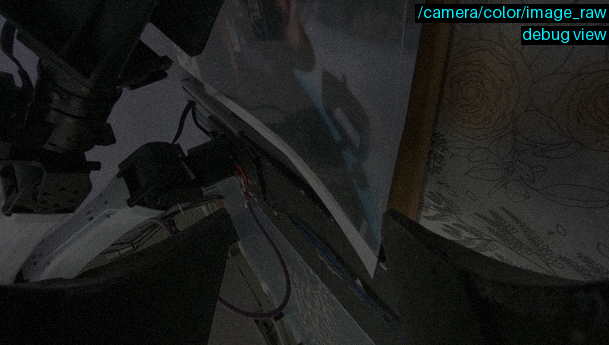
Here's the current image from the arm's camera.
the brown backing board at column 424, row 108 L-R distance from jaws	Right by 52 mm
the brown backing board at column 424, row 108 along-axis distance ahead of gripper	29 mm
